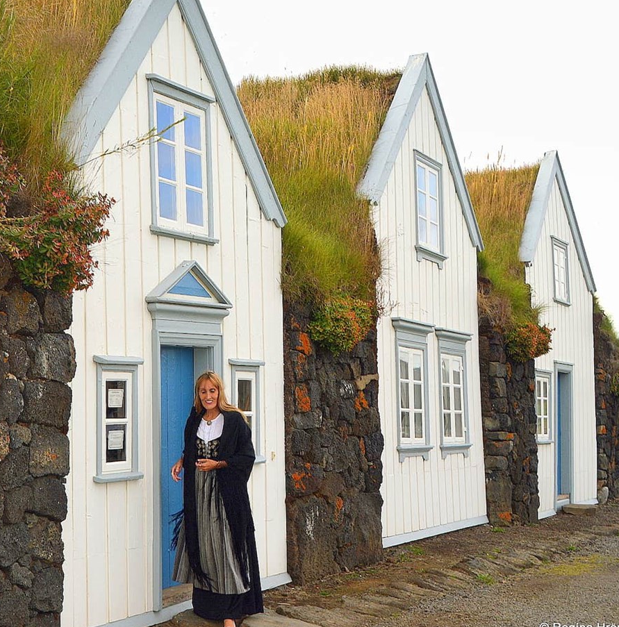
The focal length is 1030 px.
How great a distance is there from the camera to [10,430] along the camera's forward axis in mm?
6927

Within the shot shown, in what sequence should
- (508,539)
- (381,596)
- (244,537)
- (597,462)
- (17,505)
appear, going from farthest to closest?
(597,462) → (508,539) → (381,596) → (244,537) → (17,505)

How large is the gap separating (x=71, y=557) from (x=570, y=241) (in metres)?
14.8

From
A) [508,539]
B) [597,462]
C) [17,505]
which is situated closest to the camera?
[17,505]

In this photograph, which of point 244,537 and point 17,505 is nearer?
point 17,505

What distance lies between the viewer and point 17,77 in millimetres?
7511

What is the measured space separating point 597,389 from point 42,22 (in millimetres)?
15459

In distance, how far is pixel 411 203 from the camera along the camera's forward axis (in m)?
14.0

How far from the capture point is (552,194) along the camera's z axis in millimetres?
19676

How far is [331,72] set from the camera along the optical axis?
17.3 m

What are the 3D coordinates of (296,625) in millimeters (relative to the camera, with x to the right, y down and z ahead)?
(-111, 2627, 8682)

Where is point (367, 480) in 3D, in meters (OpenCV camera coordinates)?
(0.66, 1.92, 11.85)

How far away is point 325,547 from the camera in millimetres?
10964

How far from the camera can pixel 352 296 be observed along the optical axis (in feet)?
37.9

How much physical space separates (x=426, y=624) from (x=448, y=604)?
0.98m

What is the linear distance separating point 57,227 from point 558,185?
14821 mm

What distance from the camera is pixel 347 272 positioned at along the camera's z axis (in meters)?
11.7

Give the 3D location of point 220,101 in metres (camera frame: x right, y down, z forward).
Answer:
(-0.87, -2.08, 10.02)

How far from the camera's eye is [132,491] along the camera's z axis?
332 inches

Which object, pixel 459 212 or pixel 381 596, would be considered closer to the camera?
pixel 381 596

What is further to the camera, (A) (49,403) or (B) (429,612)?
(B) (429,612)

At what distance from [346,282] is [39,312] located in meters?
4.97

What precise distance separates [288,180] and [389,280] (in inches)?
70.8
